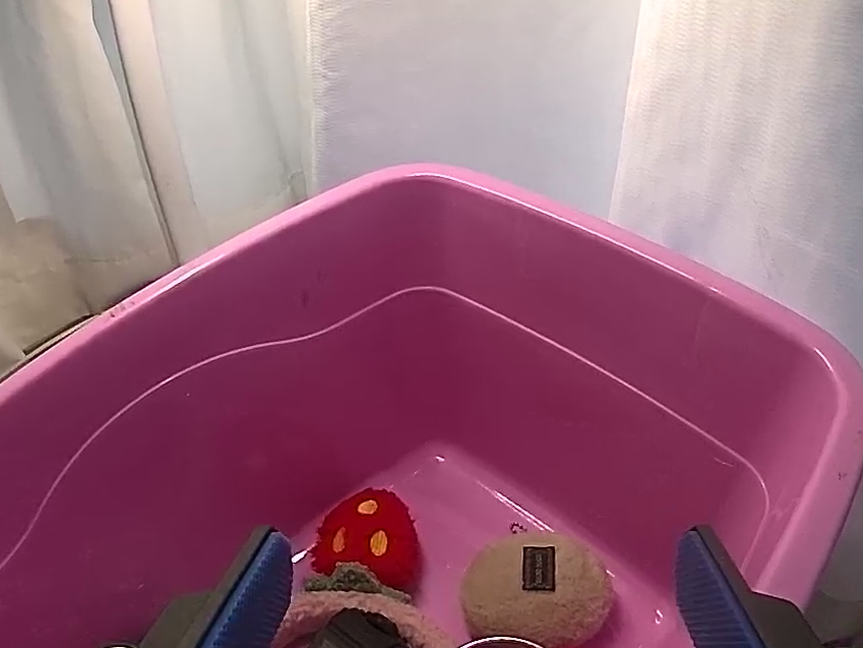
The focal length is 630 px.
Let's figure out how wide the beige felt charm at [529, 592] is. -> About 7 centimeters.
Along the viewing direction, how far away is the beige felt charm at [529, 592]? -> About 28 centimeters.
